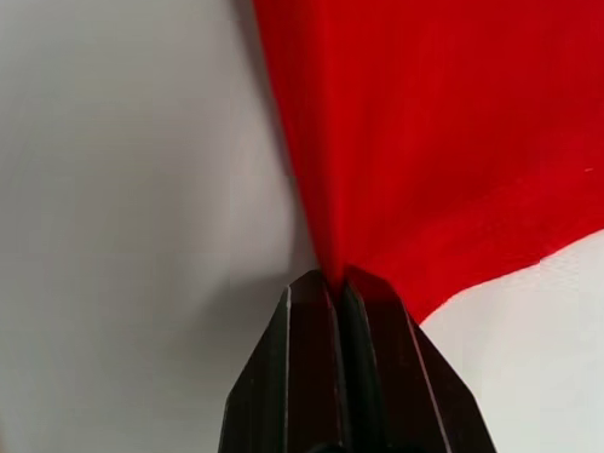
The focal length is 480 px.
Q1. How far apart are the point at column 128, row 227 and the point at column 111, row 108 in real space, point to point, in centimeters?
A1. Approx. 2 centimeters

Q2. Depth estimate for the point at column 128, row 227, please. In centimeters, please.
A2. Approx. 9 centimeters

Q3. More than 19 centimeters between the camera and the point at column 111, row 108? Return a boolean.
A3. False

Q4. Judging from the image, how far is the point at column 12, row 62 from the point at column 70, row 110, in centimeters?
A4. Approx. 1 centimeter

Q5. How far into the scene is the point at column 190, row 72, counting from the camera, in centimeters?
A5. Approx. 9 centimeters

Q6. Please report the distance between the lens and the point at column 70, row 110. In centimeters, please.
A6. Approx. 8 centimeters

Q7. What's the distance to the point at column 7, row 331 from the camera position, in centimeters?
A7. Approx. 8 centimeters

